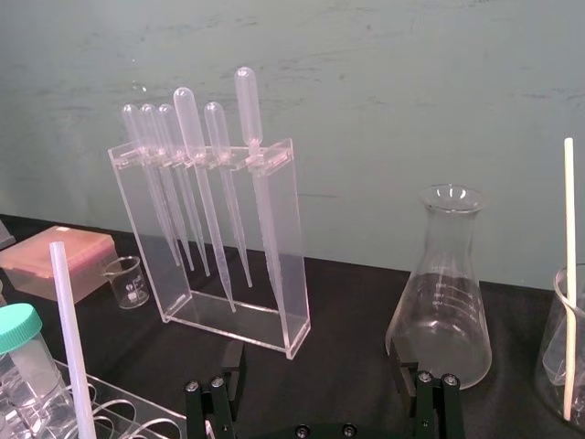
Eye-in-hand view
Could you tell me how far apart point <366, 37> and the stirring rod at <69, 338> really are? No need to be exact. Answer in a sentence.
The real-world distance between point <366, 37> and the stirring rod at <69, 338> is approximately 56 centimeters.
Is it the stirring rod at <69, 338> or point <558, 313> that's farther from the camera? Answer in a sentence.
Checking the stirring rod at <69, 338> against point <558, 313>, the farther from the camera turns out to be point <558, 313>.
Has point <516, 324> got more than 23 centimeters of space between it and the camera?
Yes
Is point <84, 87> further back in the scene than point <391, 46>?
Yes
